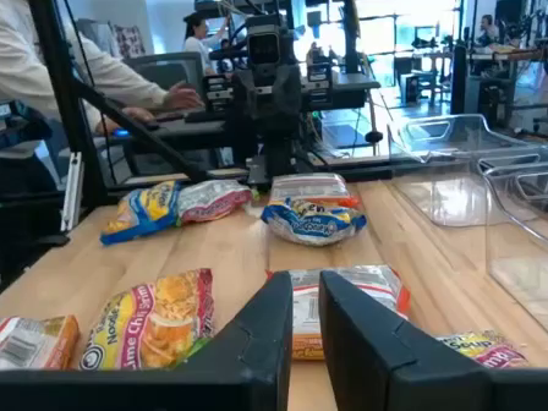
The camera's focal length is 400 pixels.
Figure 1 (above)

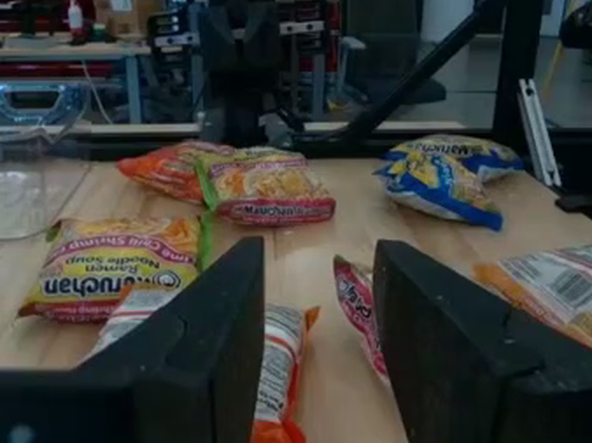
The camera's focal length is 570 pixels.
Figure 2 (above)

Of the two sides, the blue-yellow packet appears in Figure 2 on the right.
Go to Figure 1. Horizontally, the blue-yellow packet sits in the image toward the left.
